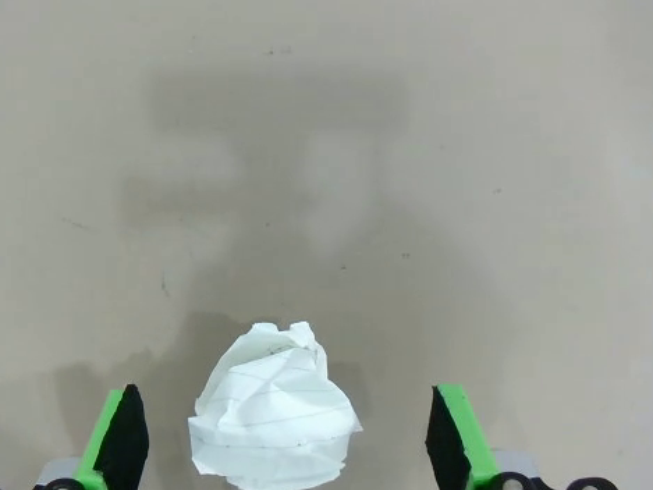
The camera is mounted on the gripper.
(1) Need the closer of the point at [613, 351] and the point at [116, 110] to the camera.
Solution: point at [116, 110]
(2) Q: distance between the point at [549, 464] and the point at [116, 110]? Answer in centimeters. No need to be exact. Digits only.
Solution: 20
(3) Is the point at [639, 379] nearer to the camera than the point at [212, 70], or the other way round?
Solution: point at [212, 70]
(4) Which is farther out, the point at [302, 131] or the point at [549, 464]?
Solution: point at [549, 464]
